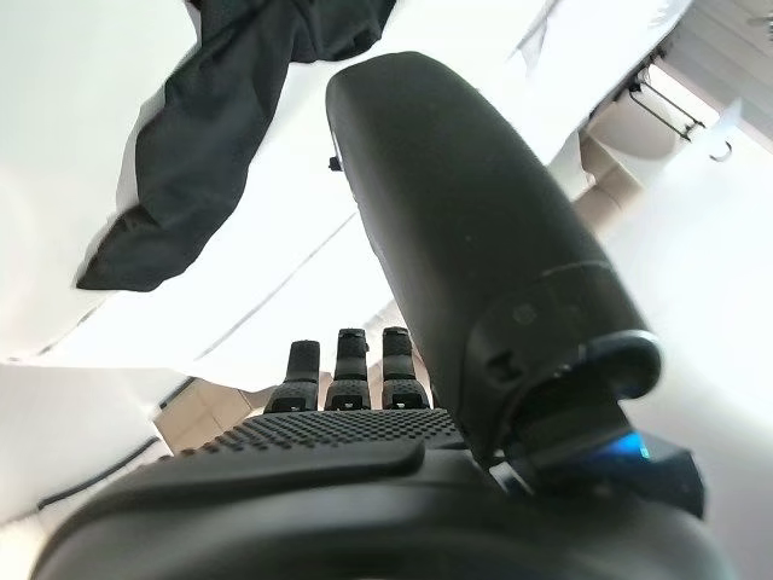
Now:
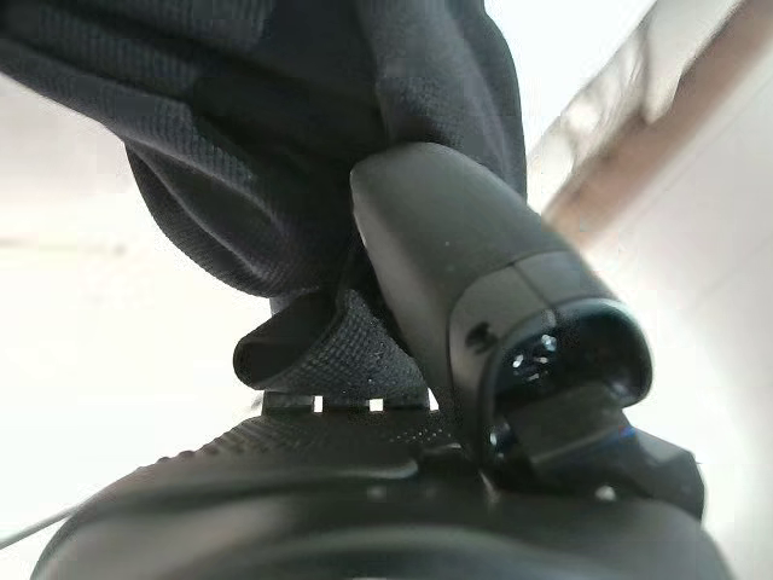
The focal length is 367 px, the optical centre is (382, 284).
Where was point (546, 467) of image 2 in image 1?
on the gripper
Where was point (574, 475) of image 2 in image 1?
on the gripper
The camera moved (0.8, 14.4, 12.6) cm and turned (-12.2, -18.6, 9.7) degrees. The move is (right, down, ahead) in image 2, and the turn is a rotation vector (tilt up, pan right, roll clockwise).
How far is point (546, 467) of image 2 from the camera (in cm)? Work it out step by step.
In image 1: it moves with the camera, so can't triangulate
Depth by eye ≈ 4.5 cm
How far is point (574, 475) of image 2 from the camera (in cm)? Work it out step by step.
In image 1: it moves with the camera, so can't triangulate
Depth by eye ≈ 4.6 cm
